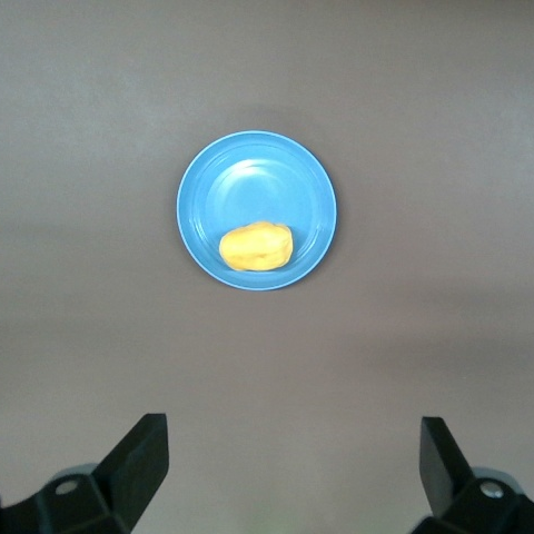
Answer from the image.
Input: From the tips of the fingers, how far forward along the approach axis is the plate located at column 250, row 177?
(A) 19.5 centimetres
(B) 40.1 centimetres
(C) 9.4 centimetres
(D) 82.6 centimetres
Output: (B)
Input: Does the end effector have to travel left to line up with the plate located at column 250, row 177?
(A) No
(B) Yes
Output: (B)
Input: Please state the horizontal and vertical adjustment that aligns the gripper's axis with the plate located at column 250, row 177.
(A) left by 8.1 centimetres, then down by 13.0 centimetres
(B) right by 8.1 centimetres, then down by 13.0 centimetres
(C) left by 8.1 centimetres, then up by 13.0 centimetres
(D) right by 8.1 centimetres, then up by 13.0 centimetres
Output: (C)
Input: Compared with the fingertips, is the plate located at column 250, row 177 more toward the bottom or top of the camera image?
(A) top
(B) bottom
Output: (A)
